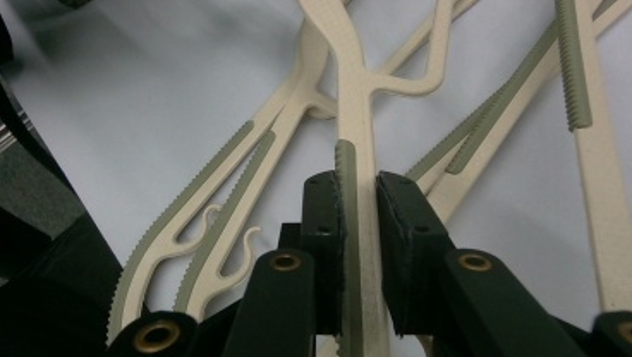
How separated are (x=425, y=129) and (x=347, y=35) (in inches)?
2.44

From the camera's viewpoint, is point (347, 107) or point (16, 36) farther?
point (16, 36)

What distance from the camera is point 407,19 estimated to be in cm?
19.5

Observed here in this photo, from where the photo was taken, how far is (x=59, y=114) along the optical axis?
0.709 ft

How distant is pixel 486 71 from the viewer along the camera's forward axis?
0.571 ft

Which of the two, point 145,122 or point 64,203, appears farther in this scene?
point 64,203

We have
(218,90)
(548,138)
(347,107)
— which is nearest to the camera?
(347,107)

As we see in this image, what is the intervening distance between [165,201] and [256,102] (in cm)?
6.6

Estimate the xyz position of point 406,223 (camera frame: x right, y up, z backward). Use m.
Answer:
(0.019, -0.010, -0.078)

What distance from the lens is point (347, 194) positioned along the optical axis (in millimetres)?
97

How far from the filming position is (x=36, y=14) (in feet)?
0.84

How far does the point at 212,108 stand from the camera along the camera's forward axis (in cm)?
19.6

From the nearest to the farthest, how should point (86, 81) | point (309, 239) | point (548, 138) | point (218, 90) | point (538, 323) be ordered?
point (538, 323) < point (309, 239) < point (548, 138) < point (218, 90) < point (86, 81)

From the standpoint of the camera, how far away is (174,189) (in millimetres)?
181

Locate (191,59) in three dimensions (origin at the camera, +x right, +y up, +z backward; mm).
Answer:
(-71, 68, -213)

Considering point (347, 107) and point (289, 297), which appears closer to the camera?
point (289, 297)

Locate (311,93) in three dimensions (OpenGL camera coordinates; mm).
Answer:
(-2, 41, -182)

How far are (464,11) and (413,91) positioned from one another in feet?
0.29

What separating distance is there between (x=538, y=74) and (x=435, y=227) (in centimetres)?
12.9

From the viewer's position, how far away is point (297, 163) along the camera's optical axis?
17.3 cm

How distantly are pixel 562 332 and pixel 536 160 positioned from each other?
4.74 inches

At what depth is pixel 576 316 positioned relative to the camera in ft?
0.42

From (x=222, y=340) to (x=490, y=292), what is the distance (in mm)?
46
